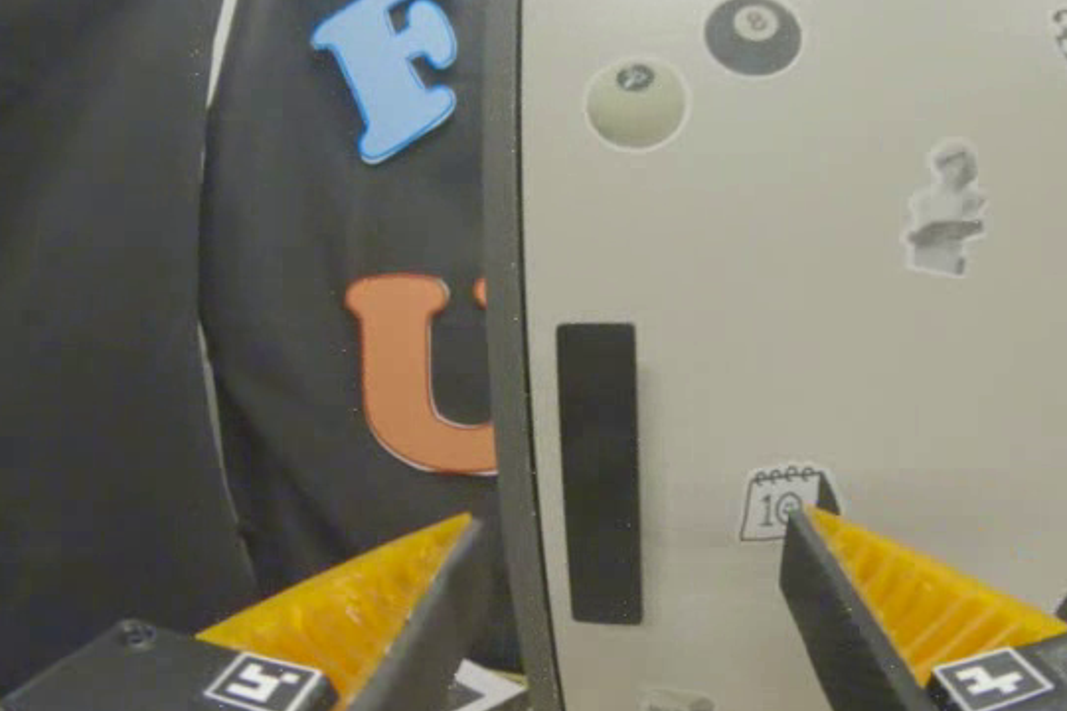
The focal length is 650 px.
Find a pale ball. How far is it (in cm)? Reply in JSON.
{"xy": [635, 103], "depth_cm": 27.2}
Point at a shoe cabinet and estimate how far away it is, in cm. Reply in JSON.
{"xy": [896, 320], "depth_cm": 25.0}
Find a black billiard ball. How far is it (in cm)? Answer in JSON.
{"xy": [755, 36], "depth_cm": 26.1}
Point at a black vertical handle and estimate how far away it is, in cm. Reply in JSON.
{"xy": [601, 474], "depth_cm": 27.2}
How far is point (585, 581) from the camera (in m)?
0.275
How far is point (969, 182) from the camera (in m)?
0.243
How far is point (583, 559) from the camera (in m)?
0.274
